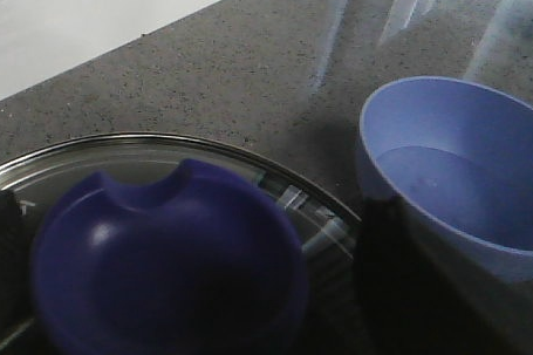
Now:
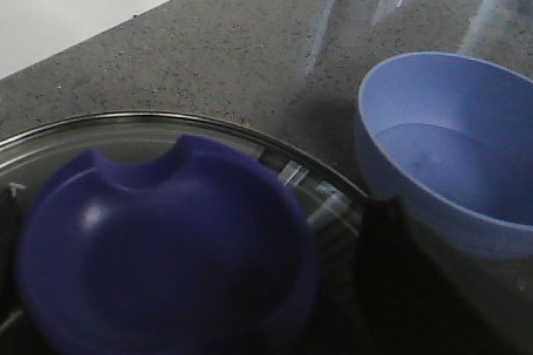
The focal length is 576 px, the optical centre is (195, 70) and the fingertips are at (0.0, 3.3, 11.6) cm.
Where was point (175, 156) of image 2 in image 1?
[177, 178]
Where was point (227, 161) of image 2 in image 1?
[227, 184]
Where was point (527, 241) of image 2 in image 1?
[524, 267]
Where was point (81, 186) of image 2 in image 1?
[90, 206]
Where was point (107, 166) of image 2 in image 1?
[114, 187]
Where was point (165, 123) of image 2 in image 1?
[169, 145]
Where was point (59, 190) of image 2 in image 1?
[69, 209]
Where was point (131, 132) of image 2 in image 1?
[137, 153]
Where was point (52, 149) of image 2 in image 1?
[62, 167]
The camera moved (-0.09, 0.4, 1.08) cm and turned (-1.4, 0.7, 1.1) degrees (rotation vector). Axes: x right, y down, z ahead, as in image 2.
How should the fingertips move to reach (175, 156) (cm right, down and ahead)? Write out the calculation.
In image 1: (177, 178)
Lens distortion: small
Without the rotation = (177, 178) rotated by (1.4, -0.7, -1.1) degrees = (172, 164)
Disparity in y = 164 - 156 = 8 px, too small to triangulate
Depth by eye: about 13.9 cm
Right of the camera = (x - centre x) * depth / focal length = (175 - 195) * 13.9 / 576 = -0.5 cm
Down from the camera = (y - centre y) * depth / focal length = (156 - 70) * 13.9 / 576 = 2.1 cm
From the fingertips = (right, down, depth) - fingertips = (-0.5, 2.1, 13.9) - (0.0, 3.3, 11.6) = (-0.5, -1.2, 2.3) cm
If I closed now, would that point be between the fingertips? no
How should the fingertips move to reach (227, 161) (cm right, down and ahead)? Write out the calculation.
In image 1: (227, 184)
Lens distortion: small
Without the rotation = (227, 184) rotated by (1.4, -0.7, -1.1) degrees = (222, 169)
Disparity in y = 169 - 161 = 8 px, too small to triangulate
Depth by eye: about 13.5 cm
Right of the camera = (x - centre x) * depth / focal length = (227 - 195) * 13.5 / 576 = 0.8 cm
Down from the camera = (y - centre y) * depth / focal length = (161 - 70) * 13.5 / 576 = 2.1 cm
From the fingertips = (right, down, depth) - fingertips = (0.8, 2.1, 13.5) - (0.0, 3.3, 11.6) = (0.8, -1.2, 1.9) cm
If I closed now, would that point be between the fingertips? no
